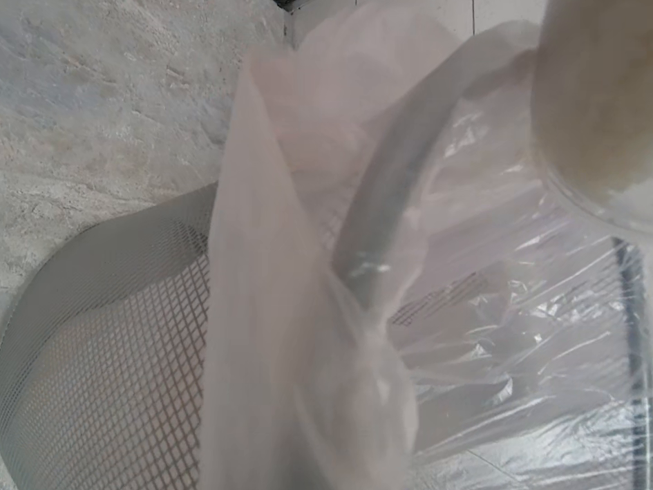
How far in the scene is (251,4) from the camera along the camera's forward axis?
52.3cm

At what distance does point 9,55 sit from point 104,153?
3.43 inches

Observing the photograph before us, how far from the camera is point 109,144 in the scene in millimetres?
344

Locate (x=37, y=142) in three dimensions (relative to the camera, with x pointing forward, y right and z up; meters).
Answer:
(0.295, -0.202, 0.066)

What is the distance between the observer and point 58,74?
0.31 meters

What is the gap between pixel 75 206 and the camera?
1.035 feet

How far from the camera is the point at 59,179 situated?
1.006 feet

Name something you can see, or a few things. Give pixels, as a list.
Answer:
- plastic liner [252, 310]

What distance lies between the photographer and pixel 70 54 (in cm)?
32.3

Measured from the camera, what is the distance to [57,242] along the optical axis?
0.30m

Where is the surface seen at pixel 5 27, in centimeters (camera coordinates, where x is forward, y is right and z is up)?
(28.3, -21.7, 13.7)

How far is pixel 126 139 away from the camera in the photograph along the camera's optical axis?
35.8 cm
